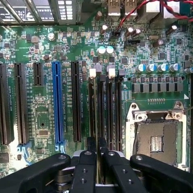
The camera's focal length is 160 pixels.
In this picture, how far from the camera is the open processor socket at x=156, y=140?
[1] 50 cm [2] 12 cm [3] 31 cm [4] 20 cm
-> [4]
What's the distance from my viewpoint to the motherboard at x=43, y=116?
[1] 31 cm [2] 53 cm [3] 18 cm [4] 90 cm
-> [3]
What distance separates the ram at x=95, y=117 from the open processor socket at x=156, y=140?
[1] 17 cm [2] 36 cm [3] 8 cm
-> [3]
depth from camera for the spot at x=58, y=24
[1] 18 cm [2] 9 cm
-> [1]
Give me the range from the camera to the ram at x=95, y=117.
[1] 11 cm [2] 29 cm [3] 18 cm
-> [3]
does the spot at x=191, y=58 exceed 9 cm in distance from the camera
[1] No [2] Yes
-> [2]
